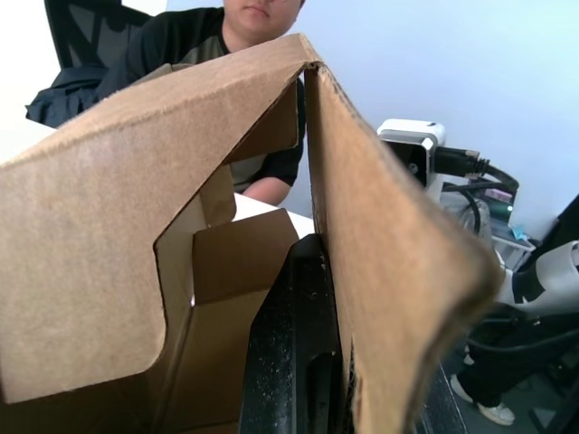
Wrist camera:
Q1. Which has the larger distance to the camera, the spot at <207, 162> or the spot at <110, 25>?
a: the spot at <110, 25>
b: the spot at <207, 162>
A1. a

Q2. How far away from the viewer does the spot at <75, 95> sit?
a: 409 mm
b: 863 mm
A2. b

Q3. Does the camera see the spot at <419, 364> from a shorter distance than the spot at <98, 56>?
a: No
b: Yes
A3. b

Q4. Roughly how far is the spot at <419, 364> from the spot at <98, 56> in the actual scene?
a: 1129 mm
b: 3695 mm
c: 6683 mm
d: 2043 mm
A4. a

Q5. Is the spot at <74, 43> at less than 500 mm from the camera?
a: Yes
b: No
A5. b

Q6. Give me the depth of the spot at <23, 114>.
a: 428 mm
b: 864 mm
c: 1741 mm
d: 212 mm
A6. b

